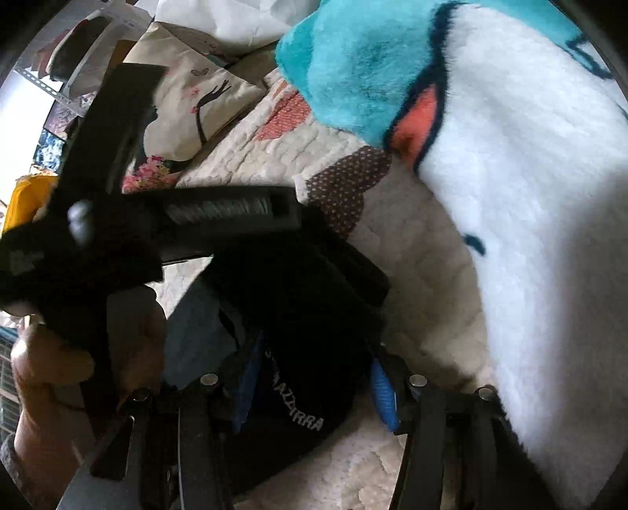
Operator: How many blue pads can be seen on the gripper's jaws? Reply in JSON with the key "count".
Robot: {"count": 2}
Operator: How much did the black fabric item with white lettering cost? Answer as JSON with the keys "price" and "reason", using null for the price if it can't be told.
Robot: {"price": null, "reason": "The photo does not show what the item cost."}
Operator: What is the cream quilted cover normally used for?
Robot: It is normally used to cover a bed and keep people warm or comfortable.
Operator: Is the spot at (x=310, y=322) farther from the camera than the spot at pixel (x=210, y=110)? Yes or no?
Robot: no
